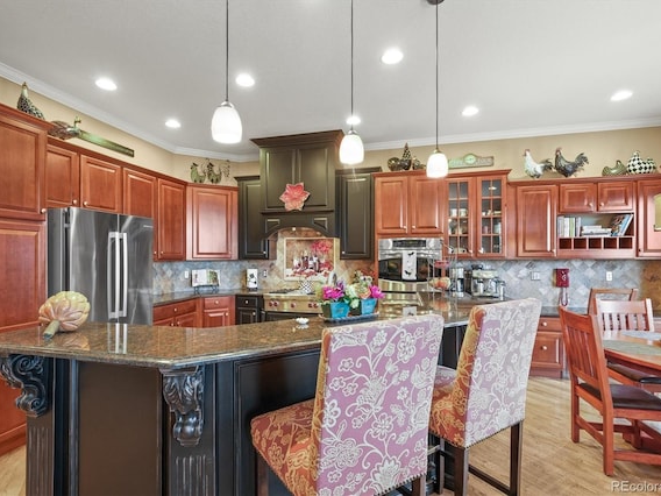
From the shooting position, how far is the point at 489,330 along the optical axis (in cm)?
156

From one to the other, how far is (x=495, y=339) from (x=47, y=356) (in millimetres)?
1937

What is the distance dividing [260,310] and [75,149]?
266 cm

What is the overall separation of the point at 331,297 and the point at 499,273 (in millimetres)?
3445

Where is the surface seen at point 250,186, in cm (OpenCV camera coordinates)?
(-113, -86, 485)

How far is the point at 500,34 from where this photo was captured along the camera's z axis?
2494 millimetres

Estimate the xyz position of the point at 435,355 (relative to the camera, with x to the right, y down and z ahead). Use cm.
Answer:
(38, 39, 130)

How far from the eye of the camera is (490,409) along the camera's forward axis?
1.65 m

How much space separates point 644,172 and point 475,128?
5.91 ft

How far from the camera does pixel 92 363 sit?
153cm

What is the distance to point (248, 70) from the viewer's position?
2.89 metres

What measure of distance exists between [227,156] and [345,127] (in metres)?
2.00

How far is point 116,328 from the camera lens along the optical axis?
170 cm

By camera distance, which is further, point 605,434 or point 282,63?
point 282,63

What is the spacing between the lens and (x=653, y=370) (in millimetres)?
2003

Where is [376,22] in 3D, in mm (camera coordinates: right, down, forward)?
(302, -1501, 2340)

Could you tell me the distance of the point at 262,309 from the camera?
4.53m

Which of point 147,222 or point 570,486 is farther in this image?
point 147,222

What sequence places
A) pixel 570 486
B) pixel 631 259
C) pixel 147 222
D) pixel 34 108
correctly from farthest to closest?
pixel 631 259 > pixel 147 222 > pixel 34 108 > pixel 570 486

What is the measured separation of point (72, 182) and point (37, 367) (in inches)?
83.7

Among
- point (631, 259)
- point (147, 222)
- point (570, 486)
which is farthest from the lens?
point (631, 259)

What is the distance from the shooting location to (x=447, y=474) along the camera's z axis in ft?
6.98

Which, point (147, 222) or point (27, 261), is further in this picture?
point (147, 222)
